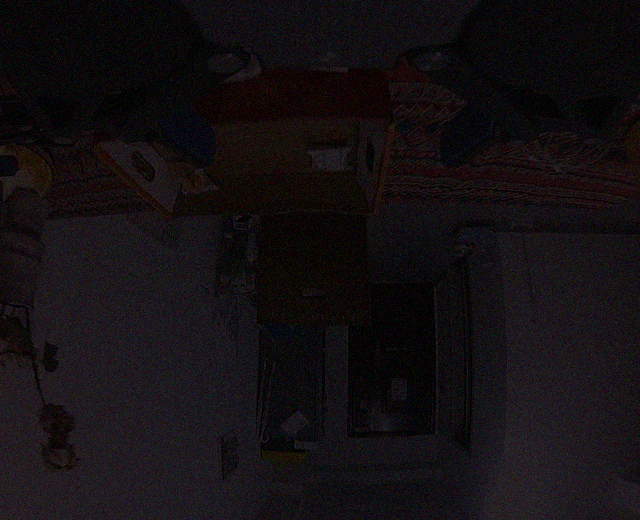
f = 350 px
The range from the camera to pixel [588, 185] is 0.49 m.
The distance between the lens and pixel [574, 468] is 1.97 m.
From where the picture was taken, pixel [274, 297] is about 1.20 m away.
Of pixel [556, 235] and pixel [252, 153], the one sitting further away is pixel [556, 235].
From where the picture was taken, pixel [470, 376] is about 3.28 m away.
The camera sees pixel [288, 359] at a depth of 2.94 m.
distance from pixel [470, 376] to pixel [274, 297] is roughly 2.90 m
